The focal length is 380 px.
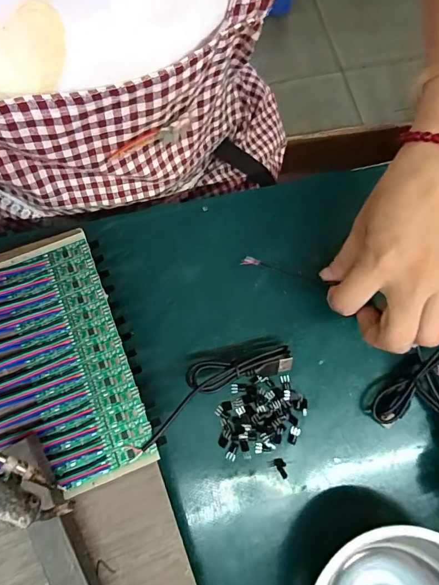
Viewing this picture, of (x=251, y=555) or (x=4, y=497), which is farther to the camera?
(x=251, y=555)

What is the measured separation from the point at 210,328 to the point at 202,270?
0.046m

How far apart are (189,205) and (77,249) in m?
0.102

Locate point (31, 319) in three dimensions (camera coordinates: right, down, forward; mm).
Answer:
(-134, 18, 270)

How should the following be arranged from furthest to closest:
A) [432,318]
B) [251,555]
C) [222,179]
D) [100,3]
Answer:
1. [222,179]
2. [251,555]
3. [432,318]
4. [100,3]

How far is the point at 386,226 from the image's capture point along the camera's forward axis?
0.242 meters

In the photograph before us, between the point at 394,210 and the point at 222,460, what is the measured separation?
21.3 centimetres

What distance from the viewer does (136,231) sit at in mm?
317

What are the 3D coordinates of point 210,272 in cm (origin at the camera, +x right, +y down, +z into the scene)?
(-0.8, -1.8, 31.3)

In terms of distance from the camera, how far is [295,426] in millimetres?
307

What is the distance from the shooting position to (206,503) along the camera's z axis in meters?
0.297

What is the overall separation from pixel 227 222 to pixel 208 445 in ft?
0.571

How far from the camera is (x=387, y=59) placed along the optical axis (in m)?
1.234

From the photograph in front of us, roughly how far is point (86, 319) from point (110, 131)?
0.429ft

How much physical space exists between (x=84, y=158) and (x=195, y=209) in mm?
104

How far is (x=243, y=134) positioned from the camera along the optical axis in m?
0.423

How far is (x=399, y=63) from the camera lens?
4.017 ft

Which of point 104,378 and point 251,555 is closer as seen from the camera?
point 104,378

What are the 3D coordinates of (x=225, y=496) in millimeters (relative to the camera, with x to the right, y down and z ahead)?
(3, 145, 298)

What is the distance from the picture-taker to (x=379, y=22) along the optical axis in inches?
48.80

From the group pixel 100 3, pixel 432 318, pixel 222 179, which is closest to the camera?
pixel 100 3

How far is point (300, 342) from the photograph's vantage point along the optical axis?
317mm

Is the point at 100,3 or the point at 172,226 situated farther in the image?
the point at 172,226
